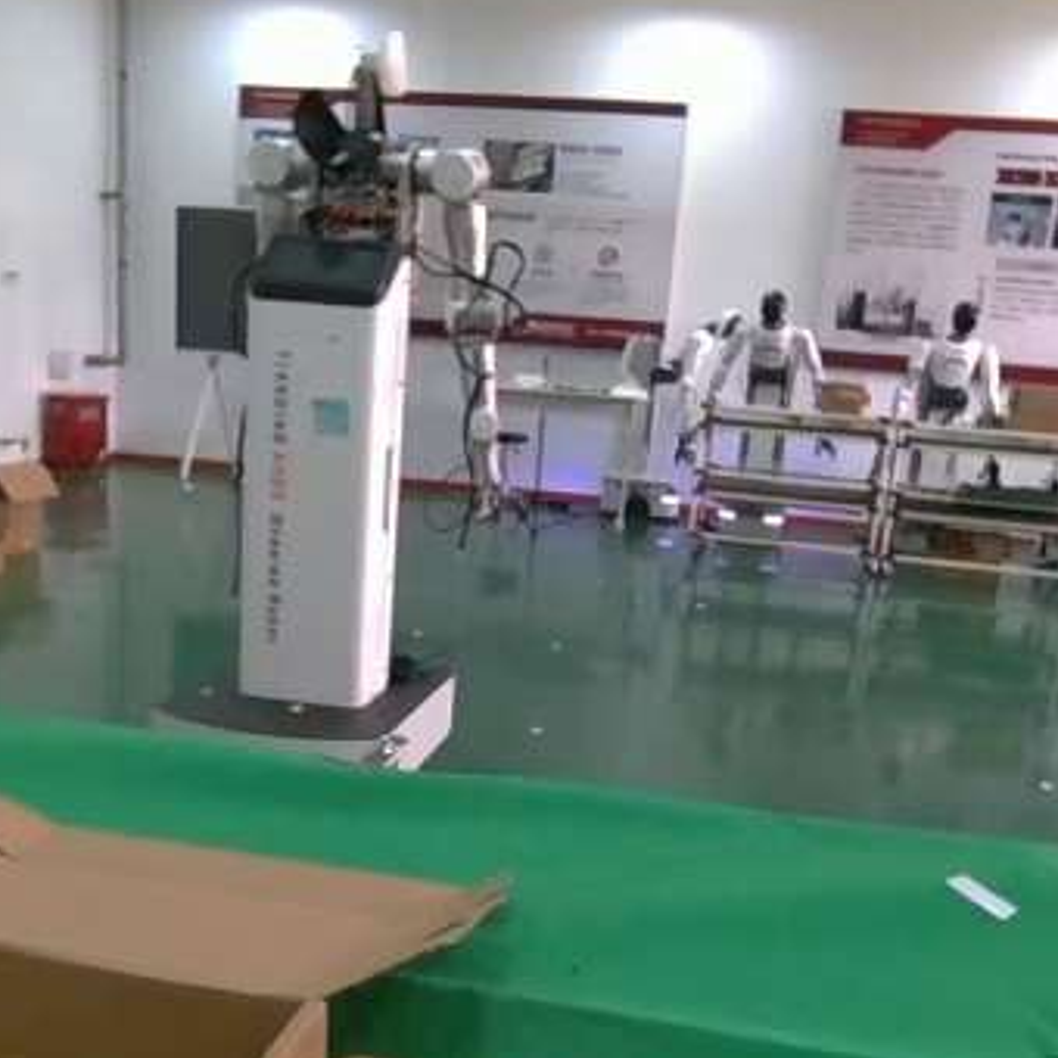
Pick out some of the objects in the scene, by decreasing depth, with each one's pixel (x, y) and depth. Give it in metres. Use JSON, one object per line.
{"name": "red box", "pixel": [73, 437], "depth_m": 6.634}
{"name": "red and white poster", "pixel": [586, 191], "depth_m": 6.366}
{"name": "white humanoid robot", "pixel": [679, 384], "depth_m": 6.325}
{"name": "white humanoid robot", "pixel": [773, 350], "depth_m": 6.287}
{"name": "small cardboard box", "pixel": [841, 396], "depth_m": 6.278}
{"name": "white humanoid robot", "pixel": [956, 378], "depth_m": 6.093}
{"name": "white humanoid robot", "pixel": [350, 210], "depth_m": 2.503}

